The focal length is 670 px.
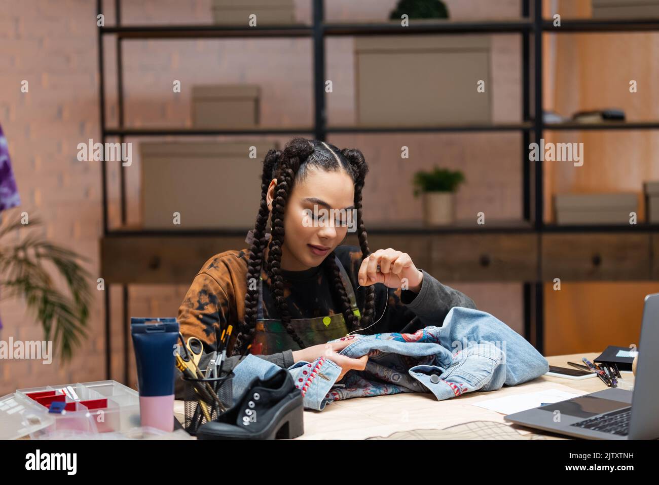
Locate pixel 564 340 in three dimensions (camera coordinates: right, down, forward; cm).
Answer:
(137, 57, 386)

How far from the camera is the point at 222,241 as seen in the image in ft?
10.1

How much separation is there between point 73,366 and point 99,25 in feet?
5.83

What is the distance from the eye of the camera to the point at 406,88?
3.13 meters

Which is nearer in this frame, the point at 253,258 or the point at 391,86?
the point at 253,258

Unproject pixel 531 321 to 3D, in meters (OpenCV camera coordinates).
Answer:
(0.99, 0.39, 3.27)

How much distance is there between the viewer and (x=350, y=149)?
64.3 inches

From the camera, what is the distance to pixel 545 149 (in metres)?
3.62

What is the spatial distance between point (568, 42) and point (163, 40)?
2244mm

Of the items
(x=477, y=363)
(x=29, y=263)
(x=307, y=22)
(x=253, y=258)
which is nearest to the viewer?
(x=477, y=363)

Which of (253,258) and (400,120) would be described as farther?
(400,120)

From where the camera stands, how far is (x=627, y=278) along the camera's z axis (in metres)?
3.05

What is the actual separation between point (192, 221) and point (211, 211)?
0.10m

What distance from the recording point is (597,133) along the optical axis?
3.67m

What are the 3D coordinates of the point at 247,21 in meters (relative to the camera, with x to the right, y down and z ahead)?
(-0.38, -1.03, 3.09)

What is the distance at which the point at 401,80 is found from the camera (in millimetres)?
3125

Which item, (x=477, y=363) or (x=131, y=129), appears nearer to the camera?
(x=477, y=363)

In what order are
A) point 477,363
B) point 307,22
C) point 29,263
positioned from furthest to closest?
point 307,22 > point 29,263 > point 477,363

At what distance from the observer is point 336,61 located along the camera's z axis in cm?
371

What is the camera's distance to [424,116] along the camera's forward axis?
10.3 ft

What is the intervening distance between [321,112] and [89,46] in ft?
4.66

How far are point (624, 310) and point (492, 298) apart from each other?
0.73 meters

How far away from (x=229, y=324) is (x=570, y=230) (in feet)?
6.81
